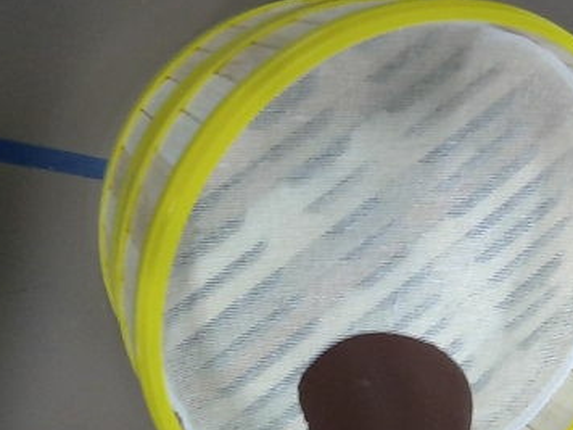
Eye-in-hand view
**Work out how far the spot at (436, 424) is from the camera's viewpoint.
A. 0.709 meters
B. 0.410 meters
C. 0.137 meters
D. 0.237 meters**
C. 0.137 meters

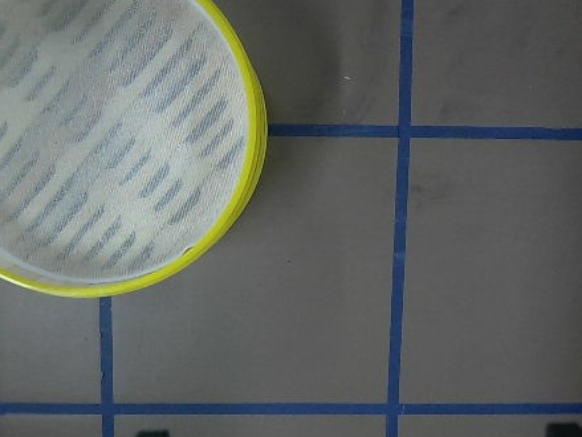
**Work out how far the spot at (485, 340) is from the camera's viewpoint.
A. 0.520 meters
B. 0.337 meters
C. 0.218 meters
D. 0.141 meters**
A. 0.520 meters

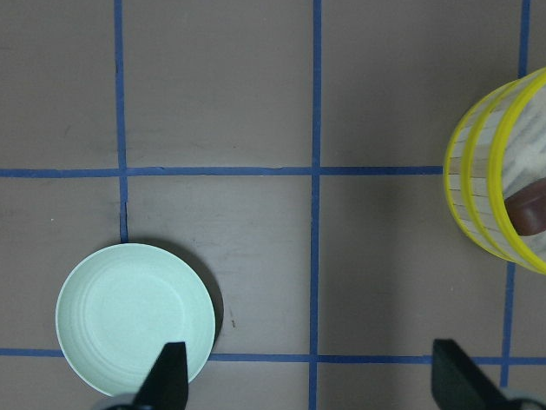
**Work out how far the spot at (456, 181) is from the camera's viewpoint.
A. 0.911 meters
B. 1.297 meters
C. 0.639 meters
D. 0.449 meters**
D. 0.449 meters

